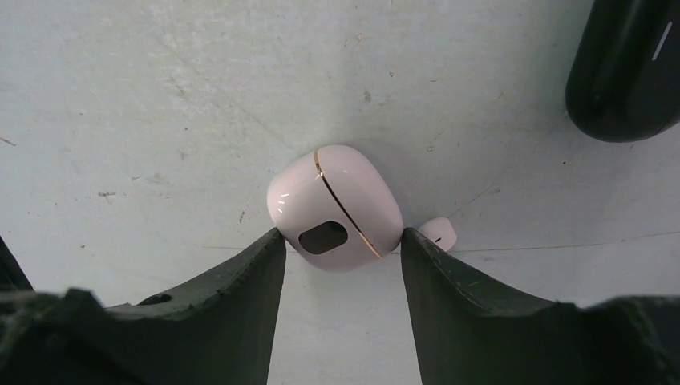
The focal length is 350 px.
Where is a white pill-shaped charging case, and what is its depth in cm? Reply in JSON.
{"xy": [331, 204], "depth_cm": 12.8}
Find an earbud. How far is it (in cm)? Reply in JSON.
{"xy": [435, 228], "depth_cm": 15.3}
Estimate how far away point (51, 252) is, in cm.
16.4
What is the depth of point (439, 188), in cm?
14.7
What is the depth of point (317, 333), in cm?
19.6
